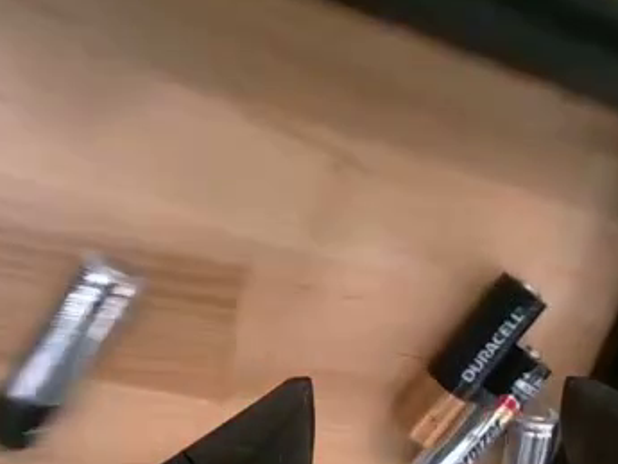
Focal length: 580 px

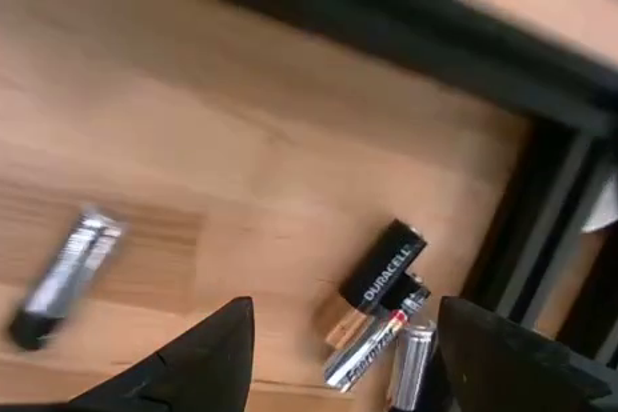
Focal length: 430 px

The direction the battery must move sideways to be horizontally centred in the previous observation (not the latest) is left.
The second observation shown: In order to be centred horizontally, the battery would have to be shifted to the left.
